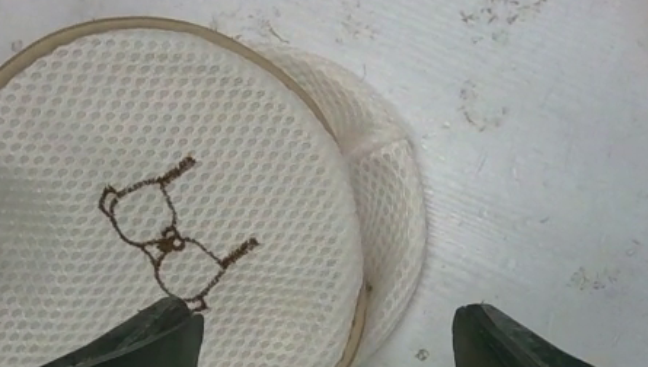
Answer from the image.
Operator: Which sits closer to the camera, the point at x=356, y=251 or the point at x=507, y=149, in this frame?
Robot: point at x=356, y=251
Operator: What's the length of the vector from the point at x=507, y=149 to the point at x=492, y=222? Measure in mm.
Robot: 33
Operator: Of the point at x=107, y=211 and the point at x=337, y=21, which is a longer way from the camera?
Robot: point at x=337, y=21
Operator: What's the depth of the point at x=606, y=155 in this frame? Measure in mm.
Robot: 269
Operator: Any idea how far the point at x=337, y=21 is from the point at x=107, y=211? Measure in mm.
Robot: 143
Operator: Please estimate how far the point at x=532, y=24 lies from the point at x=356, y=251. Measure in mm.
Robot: 135
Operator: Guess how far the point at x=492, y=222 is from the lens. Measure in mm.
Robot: 272
